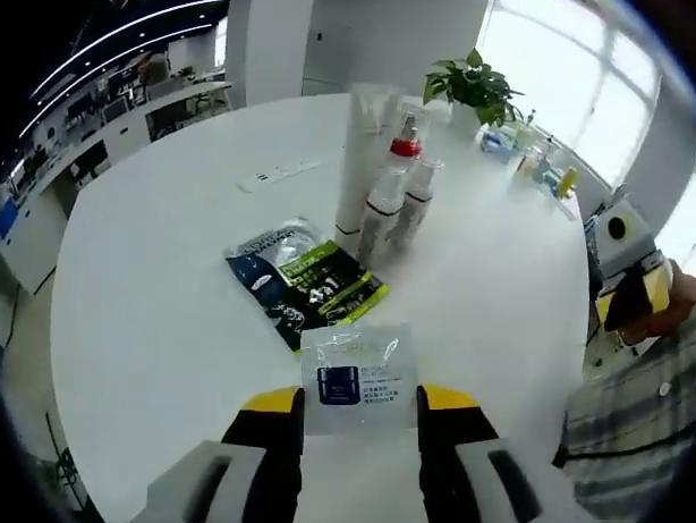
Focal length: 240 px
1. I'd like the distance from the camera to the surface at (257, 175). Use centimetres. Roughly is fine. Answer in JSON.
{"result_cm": 38}
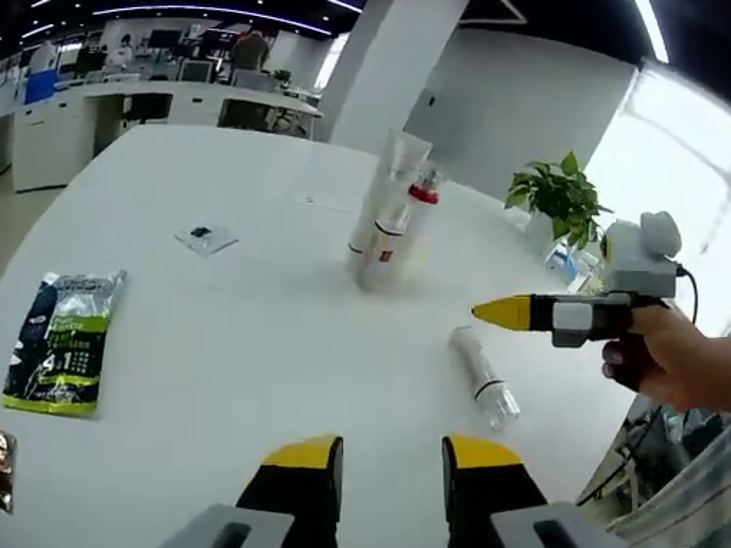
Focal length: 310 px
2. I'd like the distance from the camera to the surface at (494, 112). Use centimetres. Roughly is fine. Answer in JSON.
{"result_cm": 251}
